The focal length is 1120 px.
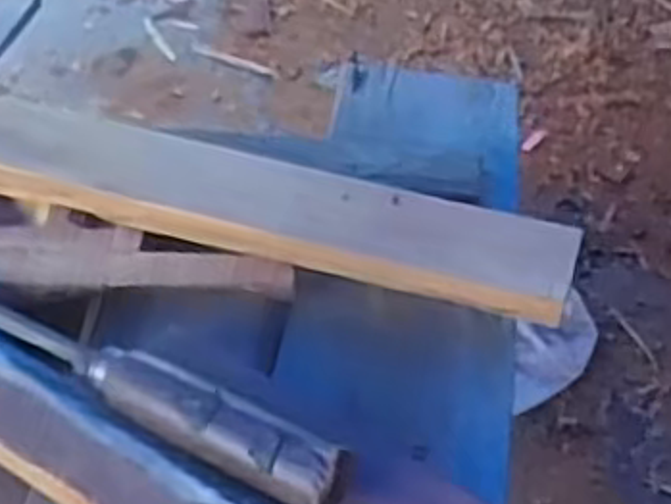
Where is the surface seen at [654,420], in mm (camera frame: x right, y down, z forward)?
(380, 201, 1318)

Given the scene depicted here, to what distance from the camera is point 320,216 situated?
1.859 feet

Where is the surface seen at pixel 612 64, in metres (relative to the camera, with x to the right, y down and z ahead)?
(0.434, -0.294, 1.725)

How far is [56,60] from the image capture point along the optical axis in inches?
71.18

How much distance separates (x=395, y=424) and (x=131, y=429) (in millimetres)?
129

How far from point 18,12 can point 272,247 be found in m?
0.379

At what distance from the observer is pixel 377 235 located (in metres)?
0.558

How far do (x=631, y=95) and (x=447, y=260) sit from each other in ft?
4.023

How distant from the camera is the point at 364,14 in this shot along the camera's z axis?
1862mm

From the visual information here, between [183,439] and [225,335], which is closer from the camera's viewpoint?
[183,439]

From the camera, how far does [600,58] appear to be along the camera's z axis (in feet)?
5.709

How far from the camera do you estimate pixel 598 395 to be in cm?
134.2

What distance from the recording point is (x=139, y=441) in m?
0.499

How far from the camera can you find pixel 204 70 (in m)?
1.781

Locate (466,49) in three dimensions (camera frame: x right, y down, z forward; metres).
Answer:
(0.210, -0.327, 1.789)

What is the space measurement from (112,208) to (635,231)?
1.049 metres

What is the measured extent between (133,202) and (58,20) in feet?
4.443

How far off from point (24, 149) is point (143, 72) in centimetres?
121.3

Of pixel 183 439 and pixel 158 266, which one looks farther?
pixel 158 266

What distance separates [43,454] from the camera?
497mm
